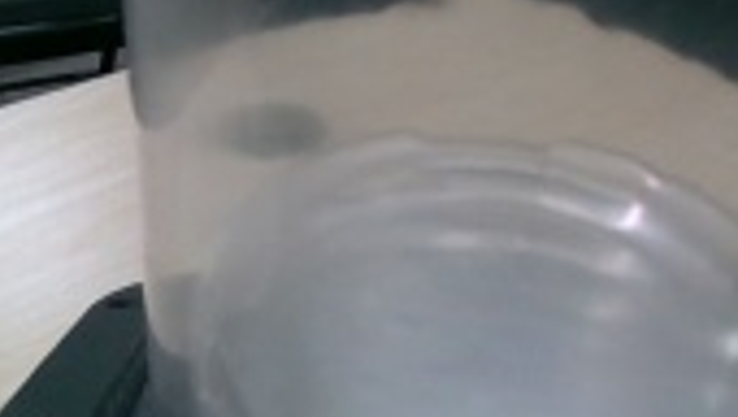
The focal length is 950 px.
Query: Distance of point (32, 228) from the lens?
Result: 367 mm, roughly.
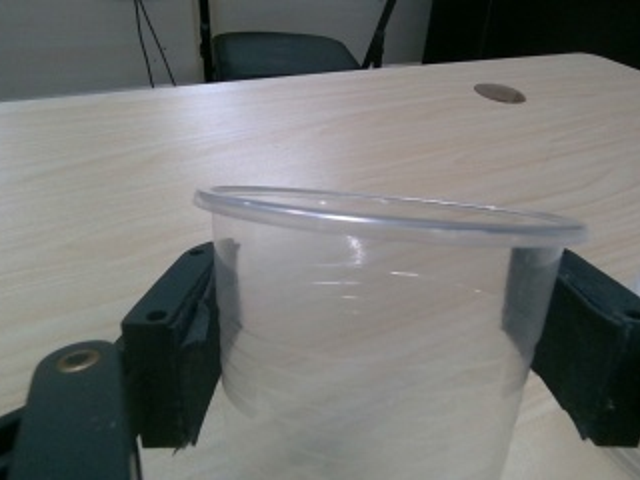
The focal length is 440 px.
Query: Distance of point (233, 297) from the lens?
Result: 69 mm, roughly.
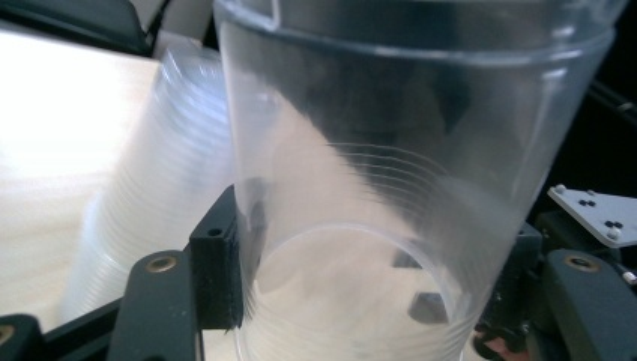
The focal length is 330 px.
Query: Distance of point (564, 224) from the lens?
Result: 219 mm, roughly.
